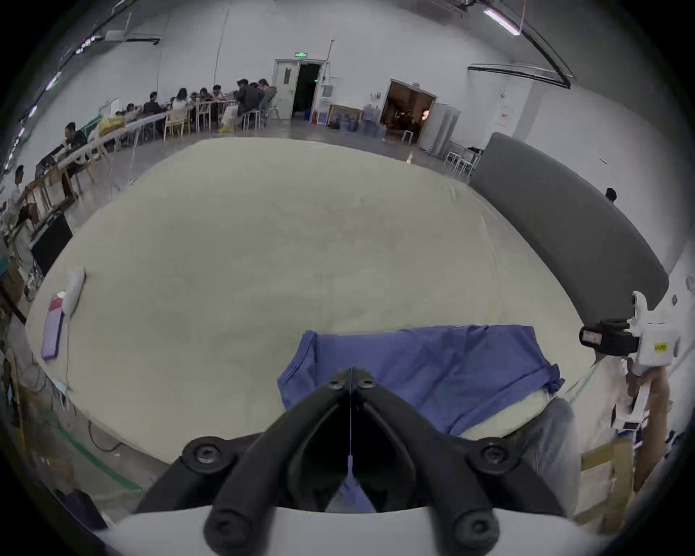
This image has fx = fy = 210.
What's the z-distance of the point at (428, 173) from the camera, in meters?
Its depth is about 1.141 m.
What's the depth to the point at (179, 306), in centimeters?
Close to 25.3 cm.
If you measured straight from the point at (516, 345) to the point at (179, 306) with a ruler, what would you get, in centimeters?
Estimated: 53.9 cm.
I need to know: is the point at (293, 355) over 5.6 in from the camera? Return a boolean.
true
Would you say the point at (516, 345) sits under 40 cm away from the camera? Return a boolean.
true
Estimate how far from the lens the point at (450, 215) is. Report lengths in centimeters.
It's roughly 72.3 cm from the lens.
